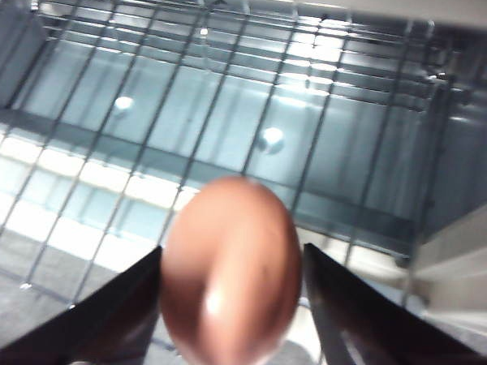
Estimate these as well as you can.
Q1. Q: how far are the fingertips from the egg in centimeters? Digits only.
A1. 2.5

